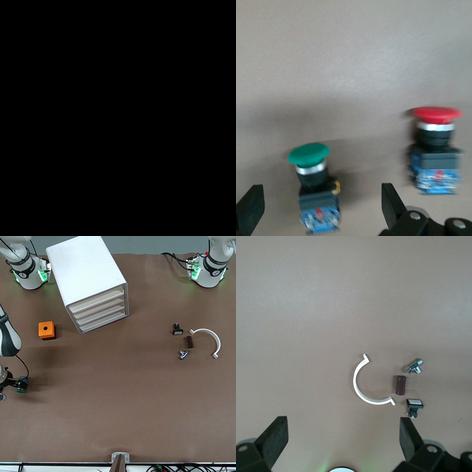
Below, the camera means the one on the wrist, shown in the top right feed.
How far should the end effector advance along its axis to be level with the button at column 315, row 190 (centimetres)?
1.0
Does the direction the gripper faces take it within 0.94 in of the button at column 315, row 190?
Yep
